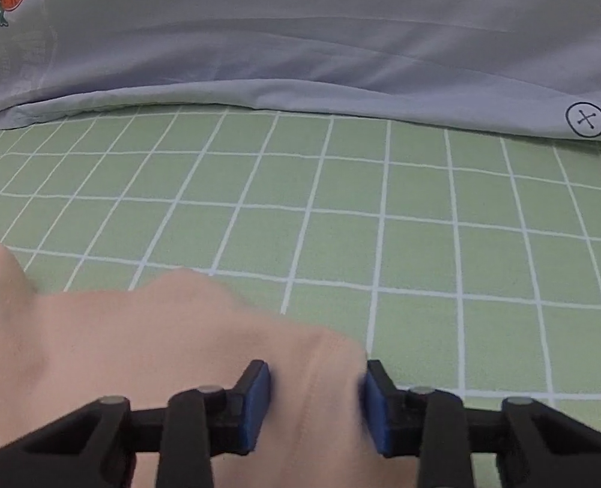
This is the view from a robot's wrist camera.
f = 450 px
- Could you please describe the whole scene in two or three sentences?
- A green surface with a grid of white lines fills the middle of the view, with a greyish-lavender fabric along the top. A peach-coloured cloth lies bunched up at the lower left, reaching between the two dark fingers of a gripper at the bottom.
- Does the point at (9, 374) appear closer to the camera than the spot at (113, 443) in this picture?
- No
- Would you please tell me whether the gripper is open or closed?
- Partly open
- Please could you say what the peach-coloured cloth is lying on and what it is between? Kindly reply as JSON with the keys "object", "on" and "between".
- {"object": "peach-coloured cloth", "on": "green surface with white grid lines", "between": "gripper fingers"}
